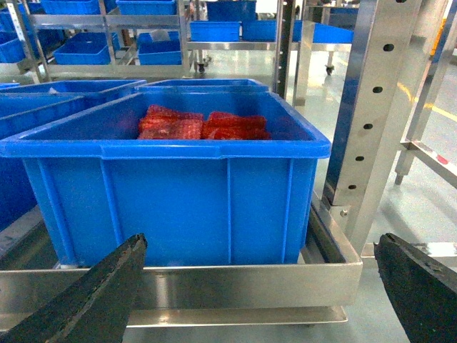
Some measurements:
### What distance is the red-bag bin from the robot's fingertips?
A: 12.6cm B: 22.3cm
B

